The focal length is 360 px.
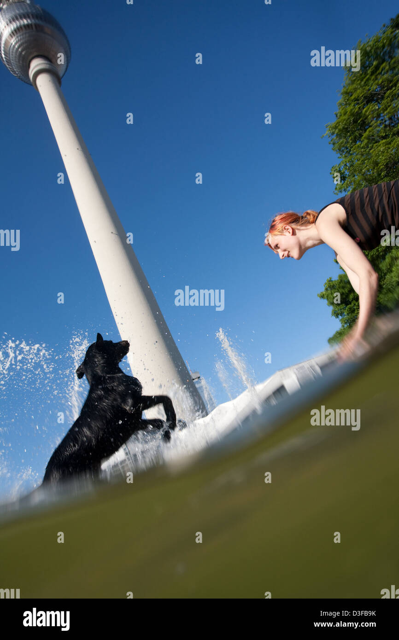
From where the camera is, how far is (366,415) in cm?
222

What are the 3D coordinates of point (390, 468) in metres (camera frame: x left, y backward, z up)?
(-0.97, -1.81, -0.76)

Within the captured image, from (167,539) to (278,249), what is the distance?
103 inches

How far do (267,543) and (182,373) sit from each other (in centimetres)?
938

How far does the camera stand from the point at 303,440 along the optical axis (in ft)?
7.91

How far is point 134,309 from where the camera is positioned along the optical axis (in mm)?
12328

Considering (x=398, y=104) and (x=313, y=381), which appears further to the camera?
(x=398, y=104)

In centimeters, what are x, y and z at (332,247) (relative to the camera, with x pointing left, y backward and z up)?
(-108, -288, 59)

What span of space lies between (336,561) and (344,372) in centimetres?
118

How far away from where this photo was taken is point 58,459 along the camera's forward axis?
4.07 m

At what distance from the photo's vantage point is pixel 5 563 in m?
3.05

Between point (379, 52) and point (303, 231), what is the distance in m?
14.7

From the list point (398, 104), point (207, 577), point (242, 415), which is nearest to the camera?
point (207, 577)

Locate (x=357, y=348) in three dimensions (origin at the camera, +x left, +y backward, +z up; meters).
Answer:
(-1.04, -2.34, -0.19)

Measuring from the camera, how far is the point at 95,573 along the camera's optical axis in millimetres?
2293

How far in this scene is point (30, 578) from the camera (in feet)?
8.56

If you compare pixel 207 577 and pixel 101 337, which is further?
pixel 101 337

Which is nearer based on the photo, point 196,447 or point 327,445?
point 327,445

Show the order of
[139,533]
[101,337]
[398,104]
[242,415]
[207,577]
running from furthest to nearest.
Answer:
[398,104] > [101,337] > [242,415] > [139,533] > [207,577]

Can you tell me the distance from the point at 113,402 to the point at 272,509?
284 centimetres

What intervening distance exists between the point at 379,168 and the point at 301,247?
38.6ft

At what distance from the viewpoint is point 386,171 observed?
12.8 metres

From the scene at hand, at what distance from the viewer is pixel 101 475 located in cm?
392
